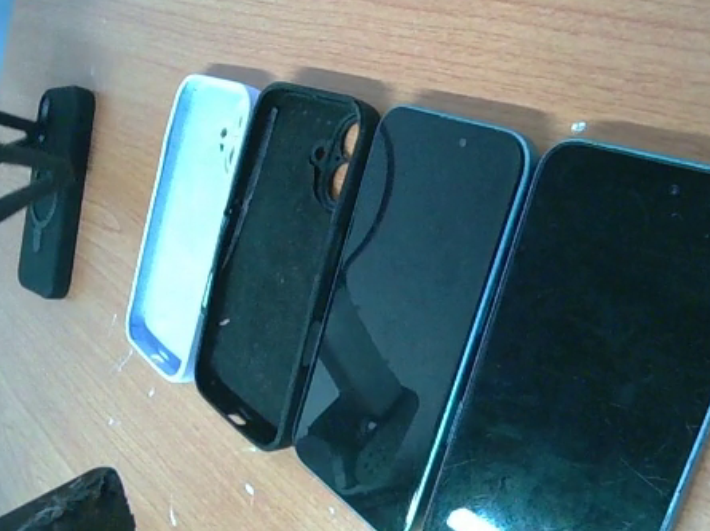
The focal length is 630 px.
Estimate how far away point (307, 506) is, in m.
0.259
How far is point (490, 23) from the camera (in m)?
0.215
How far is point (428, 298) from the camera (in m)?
0.212
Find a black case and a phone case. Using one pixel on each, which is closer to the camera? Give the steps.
Black case: pixel (284, 228), depth ~ 27.3 cm
Phone case: pixel (209, 117), depth ~ 32.2 cm
Compare the depths: 27.3 < 32.2
Answer: black case
